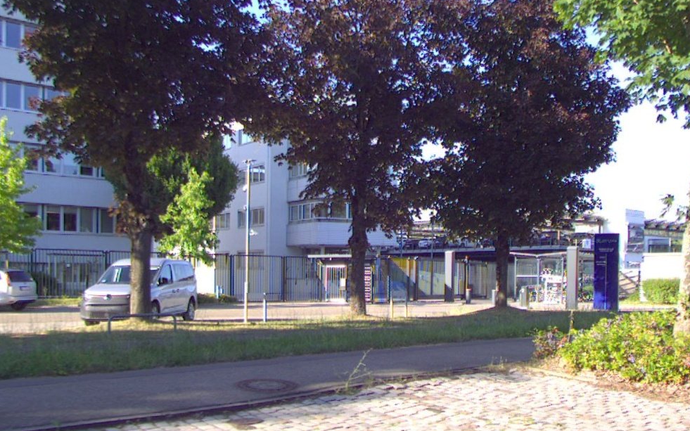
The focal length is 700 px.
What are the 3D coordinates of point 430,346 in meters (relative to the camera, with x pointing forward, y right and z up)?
(12.46, 1.54, -2.27)

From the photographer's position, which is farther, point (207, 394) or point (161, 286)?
point (161, 286)

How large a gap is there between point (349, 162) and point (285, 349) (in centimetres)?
885

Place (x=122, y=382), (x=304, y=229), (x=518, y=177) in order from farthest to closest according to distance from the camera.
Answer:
(x=304, y=229) > (x=518, y=177) > (x=122, y=382)

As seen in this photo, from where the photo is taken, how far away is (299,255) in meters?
60.6

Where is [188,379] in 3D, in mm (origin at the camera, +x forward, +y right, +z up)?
(8388, -1917, -1927)

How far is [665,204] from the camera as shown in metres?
10.1

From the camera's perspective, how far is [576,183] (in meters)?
21.8

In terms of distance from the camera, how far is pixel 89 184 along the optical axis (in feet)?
153

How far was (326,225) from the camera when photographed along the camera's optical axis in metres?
56.3

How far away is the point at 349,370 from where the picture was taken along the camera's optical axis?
334 inches

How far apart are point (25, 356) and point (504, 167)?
1678 cm

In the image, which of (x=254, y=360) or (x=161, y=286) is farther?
(x=161, y=286)

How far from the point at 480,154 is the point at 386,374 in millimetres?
13524

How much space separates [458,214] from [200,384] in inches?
700

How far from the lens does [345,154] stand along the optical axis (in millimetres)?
22184

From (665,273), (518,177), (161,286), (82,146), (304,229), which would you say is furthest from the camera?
(304,229)

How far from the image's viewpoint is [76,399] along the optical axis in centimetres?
707

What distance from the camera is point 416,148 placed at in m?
22.0

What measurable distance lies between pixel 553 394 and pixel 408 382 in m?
1.80

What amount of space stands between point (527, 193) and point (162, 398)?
1617 centimetres

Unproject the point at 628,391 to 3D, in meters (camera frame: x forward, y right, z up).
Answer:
(8.78, 3.62, -2.17)

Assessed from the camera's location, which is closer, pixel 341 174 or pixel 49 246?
pixel 341 174
